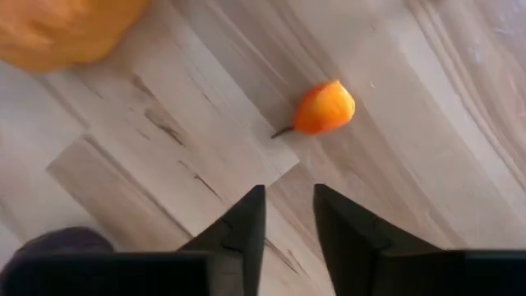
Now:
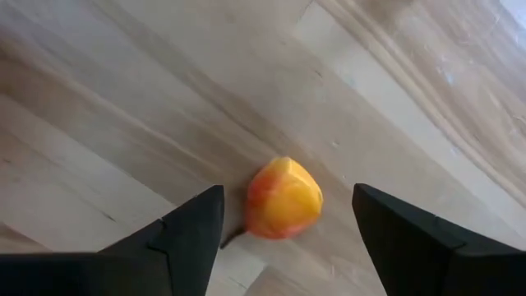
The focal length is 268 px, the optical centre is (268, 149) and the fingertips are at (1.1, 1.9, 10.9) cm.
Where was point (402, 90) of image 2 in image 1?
[435, 56]
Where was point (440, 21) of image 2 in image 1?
[482, 8]
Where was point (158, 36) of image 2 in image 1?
out of view
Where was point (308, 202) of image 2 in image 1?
[344, 108]
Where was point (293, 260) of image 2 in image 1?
[319, 164]
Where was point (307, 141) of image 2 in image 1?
[353, 77]
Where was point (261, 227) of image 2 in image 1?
[305, 122]
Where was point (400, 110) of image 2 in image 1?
[429, 72]
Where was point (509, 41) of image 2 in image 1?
out of view
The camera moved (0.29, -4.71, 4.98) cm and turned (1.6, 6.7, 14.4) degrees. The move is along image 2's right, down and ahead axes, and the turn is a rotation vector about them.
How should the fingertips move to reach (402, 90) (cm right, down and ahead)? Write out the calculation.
In image 1: (435, 56)
Lens distortion: small
With the camera's turn undone = (435, 56) rotated by (-1.6, -6.7, -14.4) degrees = (368, 37)
Disparity in y = 37 - 90 = -53 px
Pixels from centre = 37 - 149 = -112 px
Depth = (focal length · move down - pixels from centre · move ahead) / disparity = (268 · (-4.71) - (-112) · 4.98) / (-53) = (-1262.28 - (-557.76)) / (-53) = -704.52 / (-53) = 13.3 cm
Right of the camera = (x - centre x) · depth / focal length = (402 - 268) · 13.3 / 268 = 6.7 cm
Down from the camera = (y - centre y) · depth / focal length = (90 - 149) · 13.3 / 268 = -2.9 cm
From the fingertips = (right, down, depth) - fingertips = (6.7, -2.9, 13.3) - (1.1, 1.9, 10.9) = (5.6, -4.8, 2.4) cm
Between the fingers? no
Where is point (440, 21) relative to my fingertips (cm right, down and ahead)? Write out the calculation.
In image 1: (482, 8)
Lens distortion: small
With the camera's turn undone = (482, 8) rotated by (-1.6, -6.7, -14.4) degrees = (396, -14)
Disparity in x = 396 - 440 = -44 px
Pixels from centre = 396 - 268 = 128 px
Depth = (focal length · move right - pixels from centre · move ahead) / disparity = (268 · 0.29 - 128 · 4.98) / (-44) = (77.72 - 637.44) / (-44) = -559.72 / (-44) = 12.7 cm
Right of the camera = (x - centre x) · depth / focal length = (440 - 268) · 12.7 / 268 = 8.2 cm
Down from the camera = (y - centre y) · depth / focal length = (21 - 149) · 12.7 / 268 = -6.1 cm
From the fingertips = (right, down, depth) - fingertips = (8.2, -6.1, 12.7) - (1.1, 1.9, 10.9) = (7.1, -8.0, 1.8) cm
Between the fingers? no
